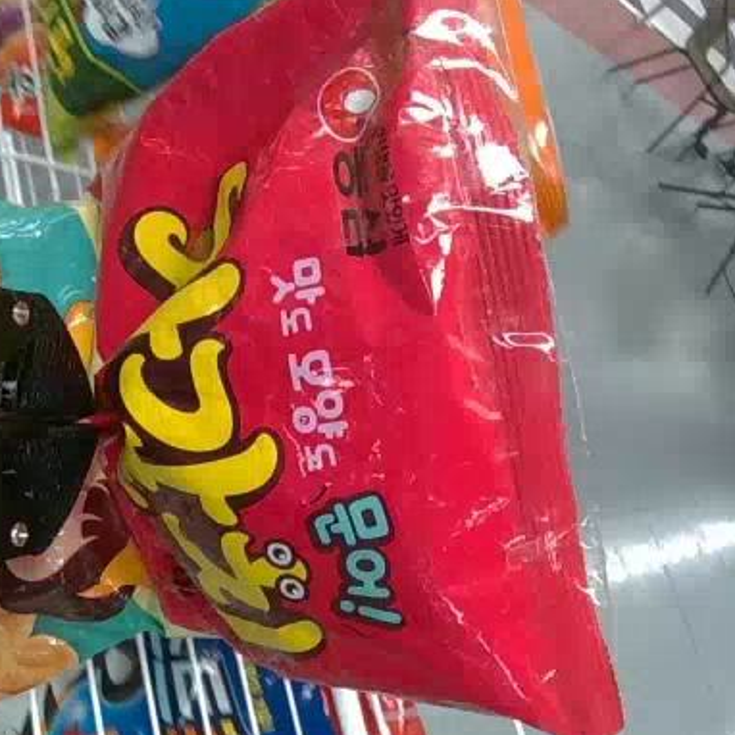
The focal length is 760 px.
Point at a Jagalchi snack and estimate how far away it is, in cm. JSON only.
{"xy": [329, 335], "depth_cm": 14.5}
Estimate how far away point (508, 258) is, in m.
0.146
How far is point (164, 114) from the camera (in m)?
0.183
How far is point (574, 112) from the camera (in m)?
3.598
